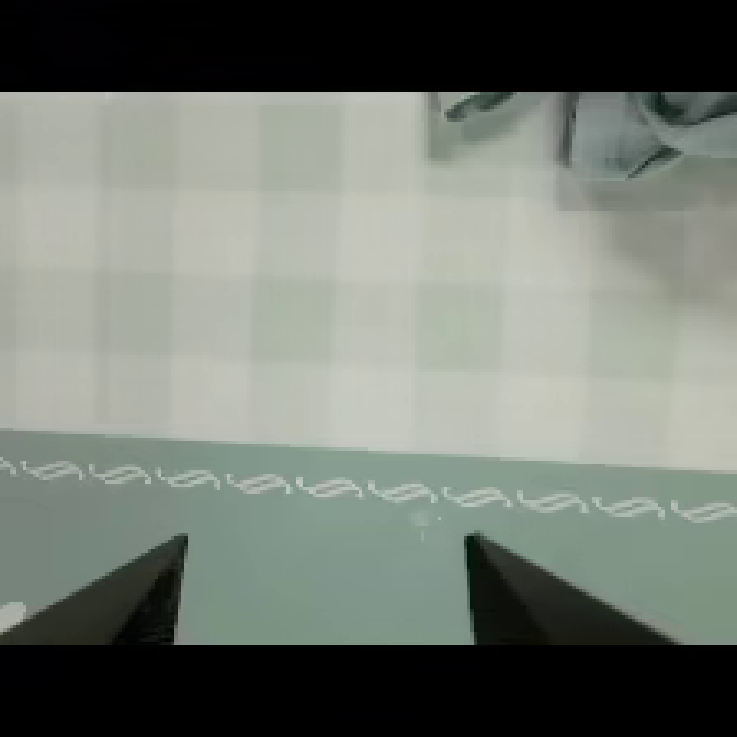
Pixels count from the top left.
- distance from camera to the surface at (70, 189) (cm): 37.4
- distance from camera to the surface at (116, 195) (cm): 37.2
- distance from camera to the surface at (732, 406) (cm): 35.0
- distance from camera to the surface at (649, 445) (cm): 35.5
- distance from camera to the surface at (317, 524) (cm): 37.3
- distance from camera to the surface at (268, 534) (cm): 37.6
